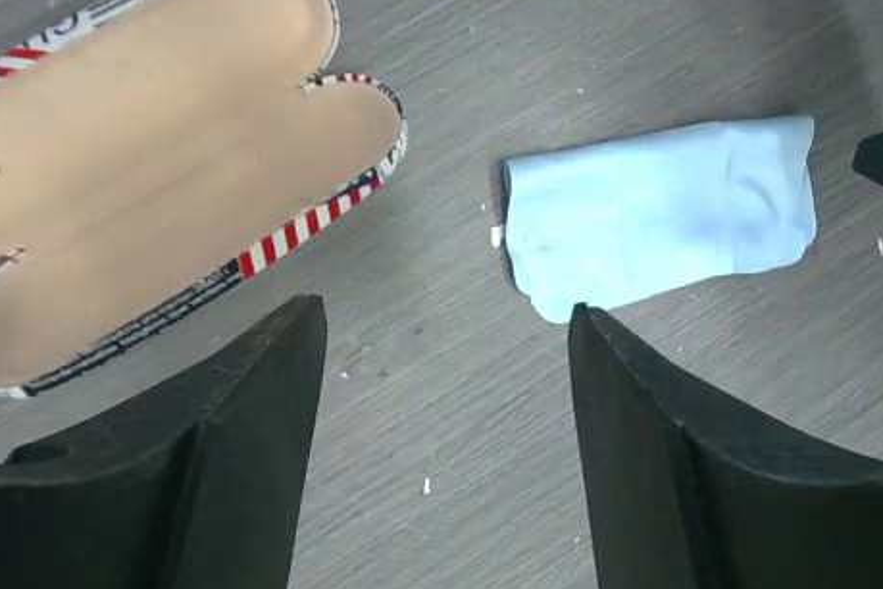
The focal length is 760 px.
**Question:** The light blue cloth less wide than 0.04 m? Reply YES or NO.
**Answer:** NO

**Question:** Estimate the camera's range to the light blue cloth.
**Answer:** 0.316 m

